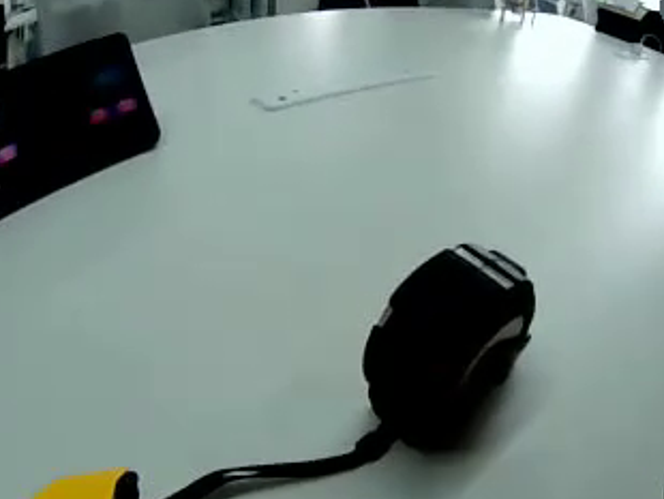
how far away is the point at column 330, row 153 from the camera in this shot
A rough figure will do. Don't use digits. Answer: forty-six centimetres
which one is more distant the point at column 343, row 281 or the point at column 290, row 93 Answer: the point at column 290, row 93
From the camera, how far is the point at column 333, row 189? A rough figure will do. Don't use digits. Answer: forty centimetres
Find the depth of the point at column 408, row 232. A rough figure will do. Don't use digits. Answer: thirty-six centimetres
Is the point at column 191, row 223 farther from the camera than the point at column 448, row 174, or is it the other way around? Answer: the point at column 448, row 174
